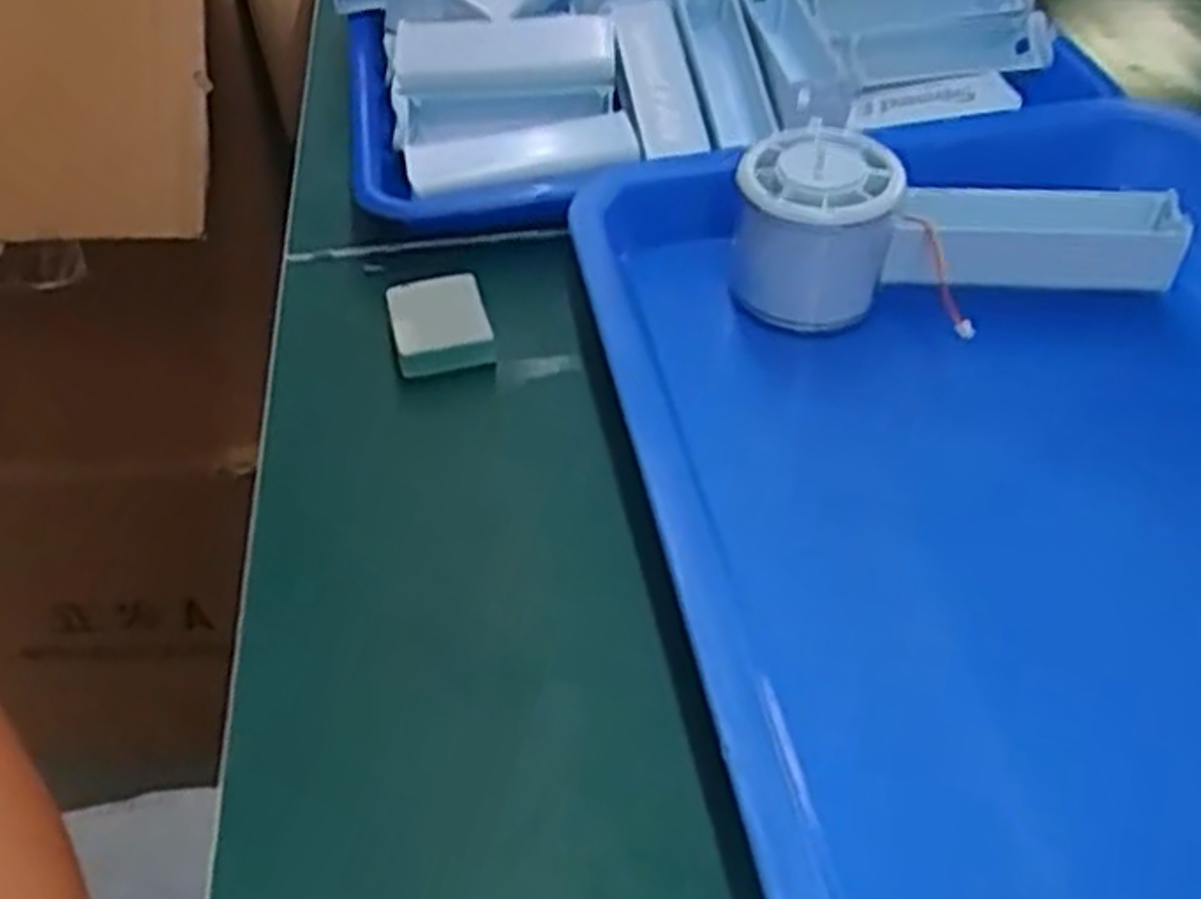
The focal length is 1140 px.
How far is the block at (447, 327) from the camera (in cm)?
44.6
